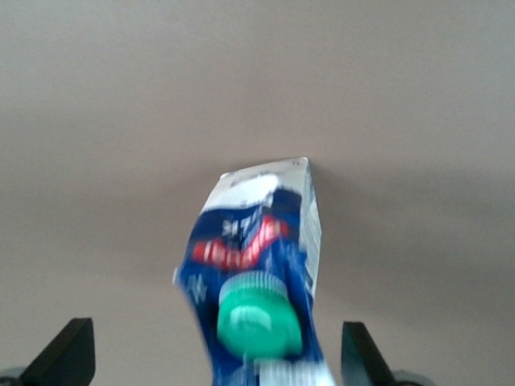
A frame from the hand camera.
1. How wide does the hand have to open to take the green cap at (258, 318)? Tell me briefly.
About 3.1 cm across.
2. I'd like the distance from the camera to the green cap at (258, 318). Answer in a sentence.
The camera is 16.4 cm from the green cap at (258, 318).
